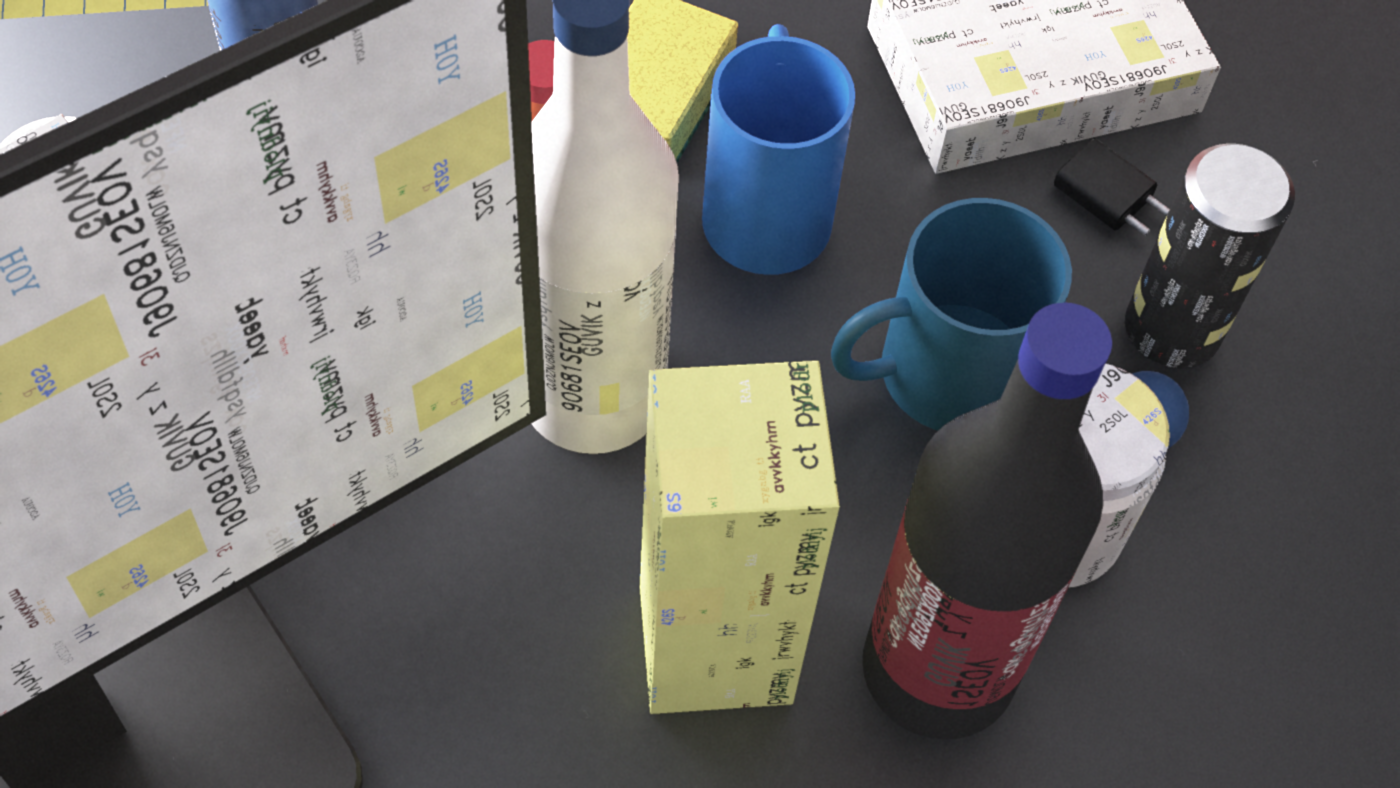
Prompt: In this picture, how far from the camera is the surface at [329, 67] in inches? Roughly is fine.
Response: ~24in

Prompt: Quick one: depth of the mug seen at [770, 182] in inches? Roughly is fine.
Response: ~39in

Prompt: closer to camera: the bottle seen at [991, 538] or the can seen at [1208, 254]?
Response: The bottle

Prompt: Is the surface at [12, 454] nearer to the camera than the surface at [979, 604], or the other way round?
Response: The surface at [12, 454]

Prompt: Find the depth of the surface at [19, 699]. Measure in inches. Roughly is fine.
Response: ~31in

